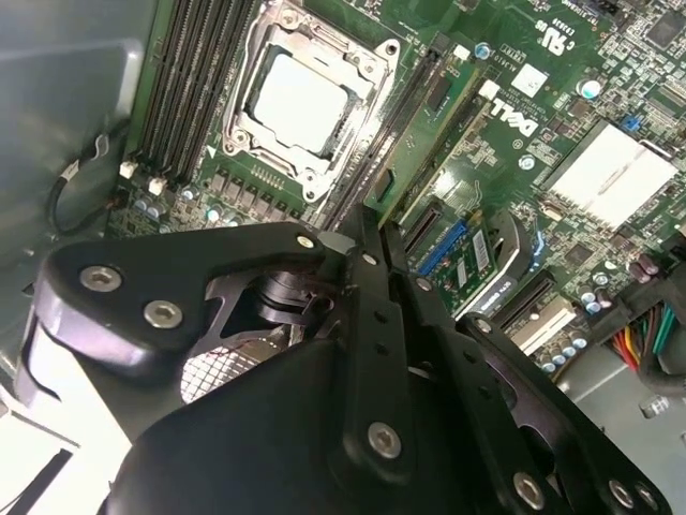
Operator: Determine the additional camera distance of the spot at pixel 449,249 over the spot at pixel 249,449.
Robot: 7.4in
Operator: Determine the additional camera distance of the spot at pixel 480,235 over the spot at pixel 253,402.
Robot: 5.8in
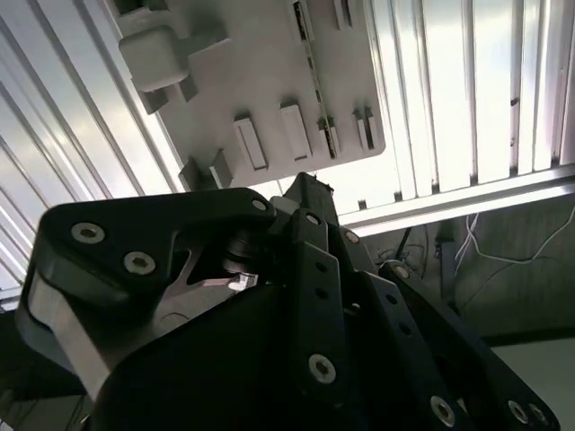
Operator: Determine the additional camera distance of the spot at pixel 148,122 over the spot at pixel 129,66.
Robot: 6.6in
